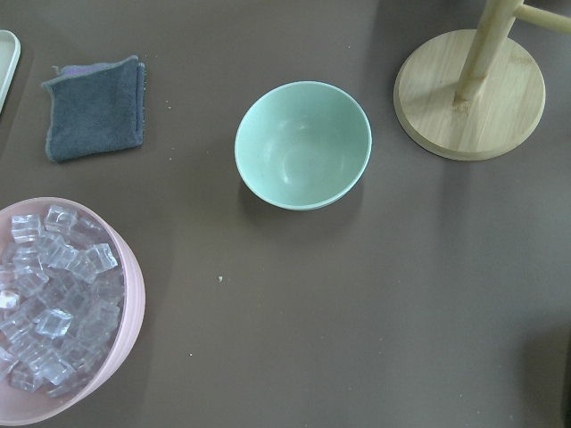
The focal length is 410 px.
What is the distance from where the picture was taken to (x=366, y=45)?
0.484m

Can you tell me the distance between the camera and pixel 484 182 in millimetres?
418

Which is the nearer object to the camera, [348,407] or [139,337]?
[348,407]

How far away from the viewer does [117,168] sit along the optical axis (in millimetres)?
500

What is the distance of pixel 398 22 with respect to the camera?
48.4cm

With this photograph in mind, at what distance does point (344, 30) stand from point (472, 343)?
1.221 ft

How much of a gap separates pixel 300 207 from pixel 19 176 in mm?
380

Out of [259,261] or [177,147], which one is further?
[177,147]

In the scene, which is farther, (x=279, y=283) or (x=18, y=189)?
(x=18, y=189)

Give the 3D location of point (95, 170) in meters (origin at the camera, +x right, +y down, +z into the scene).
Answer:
(-0.233, -0.051, 0.505)

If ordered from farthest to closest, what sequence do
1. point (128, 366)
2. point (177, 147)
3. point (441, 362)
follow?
point (177, 147)
point (128, 366)
point (441, 362)

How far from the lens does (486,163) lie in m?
0.422

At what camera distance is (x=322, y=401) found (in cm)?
39.1

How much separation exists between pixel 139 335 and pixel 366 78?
37.9 cm

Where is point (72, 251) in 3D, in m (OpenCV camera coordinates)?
(-0.206, 0.038, 0.398)

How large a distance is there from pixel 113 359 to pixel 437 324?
29.4 centimetres

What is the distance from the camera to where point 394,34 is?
1.579 feet

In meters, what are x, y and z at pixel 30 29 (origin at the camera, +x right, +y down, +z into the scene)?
(-0.366, -0.262, 0.587)

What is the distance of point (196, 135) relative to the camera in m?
0.493

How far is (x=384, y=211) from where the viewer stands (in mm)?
428

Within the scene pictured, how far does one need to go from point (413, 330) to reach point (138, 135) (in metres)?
0.378

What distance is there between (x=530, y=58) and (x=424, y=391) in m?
0.354

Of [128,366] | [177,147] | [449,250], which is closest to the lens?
[449,250]
